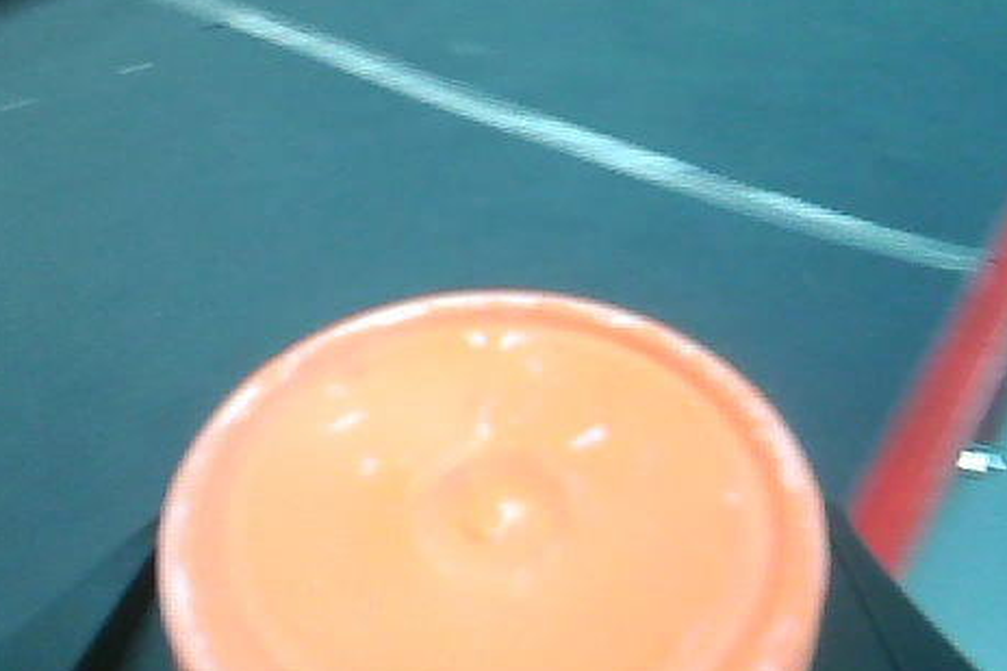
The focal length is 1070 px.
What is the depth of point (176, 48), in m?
0.916
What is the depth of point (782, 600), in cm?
8.2
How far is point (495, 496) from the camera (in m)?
0.092
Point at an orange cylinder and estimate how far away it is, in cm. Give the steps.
Location: (491, 548)
Endpoints: (159, 565), (827, 565)
Size in the image = 827 - 159 = 668 px
Actual size ≈ 5.3 cm
Distance from the camera = focal length × actual size / size in the image = 1070 × 5.3 / 668 = 8.5 cm
